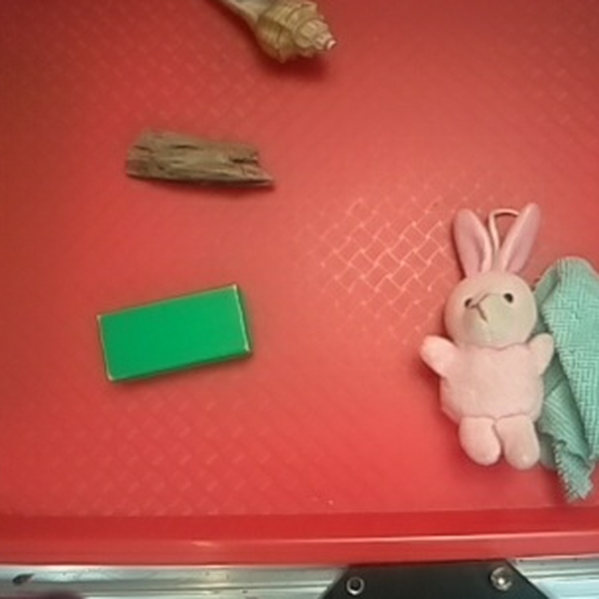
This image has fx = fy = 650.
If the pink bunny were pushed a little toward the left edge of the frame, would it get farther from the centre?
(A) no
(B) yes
A
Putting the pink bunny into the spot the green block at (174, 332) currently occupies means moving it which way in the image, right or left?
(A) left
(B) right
A
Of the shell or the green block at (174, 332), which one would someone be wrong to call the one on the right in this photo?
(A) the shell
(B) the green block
B
